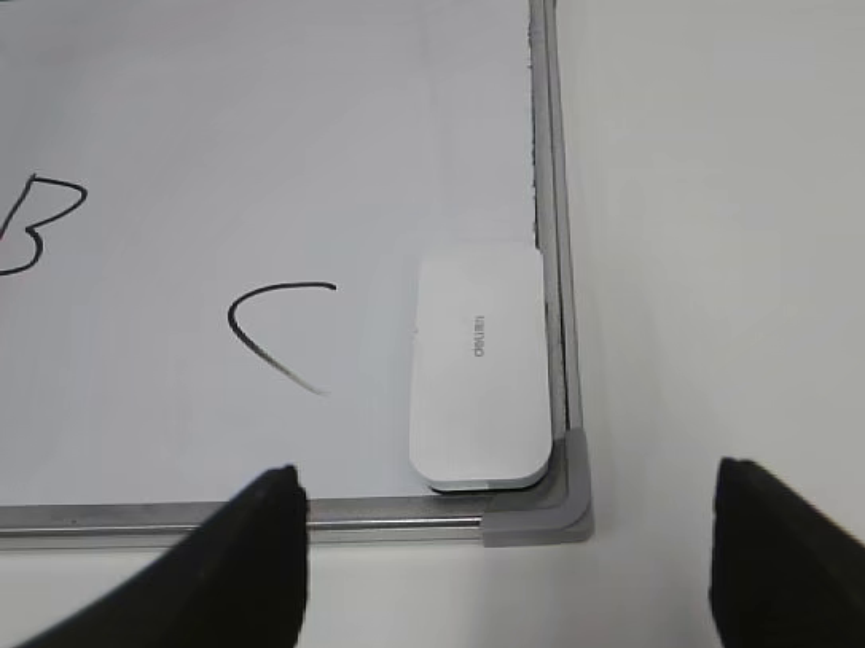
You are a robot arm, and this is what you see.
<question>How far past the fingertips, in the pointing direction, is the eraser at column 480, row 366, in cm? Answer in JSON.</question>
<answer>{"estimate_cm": 23.9}</answer>
